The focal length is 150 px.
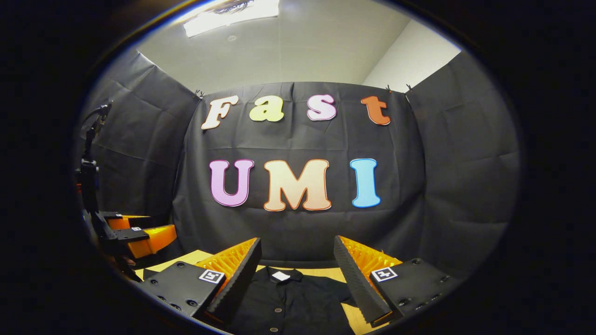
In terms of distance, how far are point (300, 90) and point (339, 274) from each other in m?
1.271

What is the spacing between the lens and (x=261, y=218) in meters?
0.776

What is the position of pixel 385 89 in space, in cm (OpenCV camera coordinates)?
(75.8, -88.1, 89.1)

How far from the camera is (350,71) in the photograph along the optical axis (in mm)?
1659

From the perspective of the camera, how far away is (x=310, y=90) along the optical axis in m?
0.915

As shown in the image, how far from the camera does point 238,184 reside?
2.613ft

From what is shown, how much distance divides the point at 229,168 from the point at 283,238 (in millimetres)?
535

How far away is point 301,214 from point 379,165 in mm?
536

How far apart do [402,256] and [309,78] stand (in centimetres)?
268.5

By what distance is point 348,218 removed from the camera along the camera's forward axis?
2.433 ft

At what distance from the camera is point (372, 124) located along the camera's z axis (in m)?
0.829

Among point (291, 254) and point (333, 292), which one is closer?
point (333, 292)

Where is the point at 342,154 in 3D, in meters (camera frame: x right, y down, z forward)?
(0.263, -0.173, 0.802)

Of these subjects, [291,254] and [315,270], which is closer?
[315,270]

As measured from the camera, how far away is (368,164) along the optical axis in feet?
2.550

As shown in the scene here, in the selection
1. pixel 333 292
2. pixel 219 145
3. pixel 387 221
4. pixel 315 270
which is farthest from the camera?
pixel 219 145

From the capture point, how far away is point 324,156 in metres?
0.807
